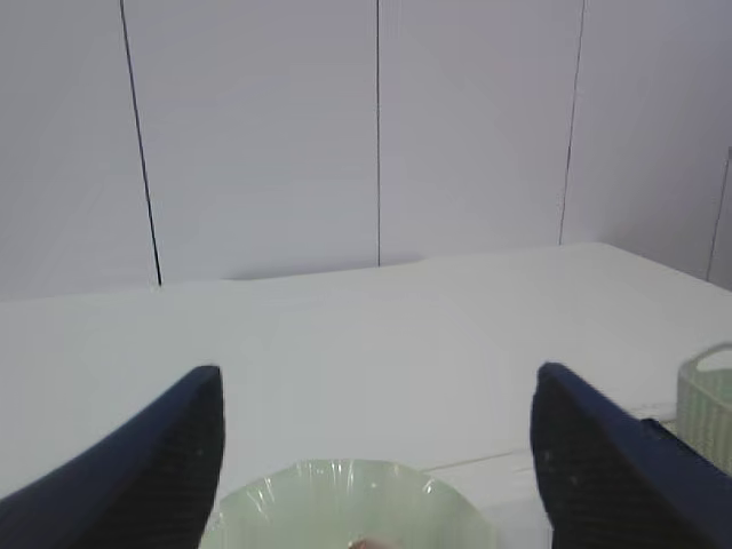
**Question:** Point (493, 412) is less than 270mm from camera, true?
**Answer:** No.

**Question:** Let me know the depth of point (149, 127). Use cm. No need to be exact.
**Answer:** Depth: 90cm.

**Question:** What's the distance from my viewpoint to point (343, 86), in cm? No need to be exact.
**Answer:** 97cm from the camera.

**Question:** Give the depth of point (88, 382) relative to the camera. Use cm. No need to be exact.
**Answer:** That's 68cm.

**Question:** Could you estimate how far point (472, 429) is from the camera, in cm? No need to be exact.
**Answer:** The depth is 58cm.

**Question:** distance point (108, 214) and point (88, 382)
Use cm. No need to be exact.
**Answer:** The distance is about 34cm.

